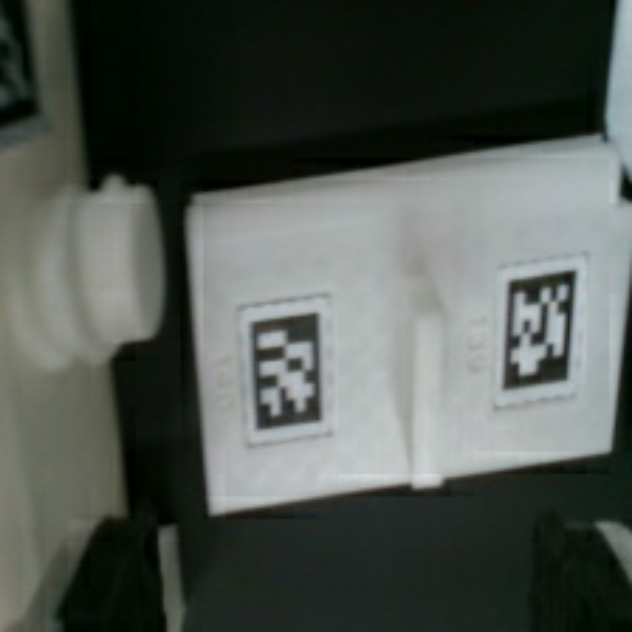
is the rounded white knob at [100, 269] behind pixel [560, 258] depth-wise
no
